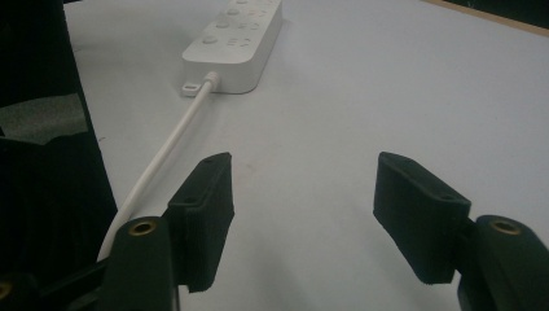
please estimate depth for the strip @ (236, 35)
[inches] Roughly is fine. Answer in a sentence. It's about 11 inches away.
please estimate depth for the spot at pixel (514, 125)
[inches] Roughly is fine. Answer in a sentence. It's about 9 inches away.
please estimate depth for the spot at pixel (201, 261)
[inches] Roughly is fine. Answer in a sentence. It's about 3 inches away.
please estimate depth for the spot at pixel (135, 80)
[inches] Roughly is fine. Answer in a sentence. It's about 11 inches away.
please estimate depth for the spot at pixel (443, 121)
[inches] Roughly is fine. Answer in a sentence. It's about 9 inches away.
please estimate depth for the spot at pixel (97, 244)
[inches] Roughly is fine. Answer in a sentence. It's about 6 inches away.
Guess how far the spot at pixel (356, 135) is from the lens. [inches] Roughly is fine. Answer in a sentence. I'd say 9 inches.
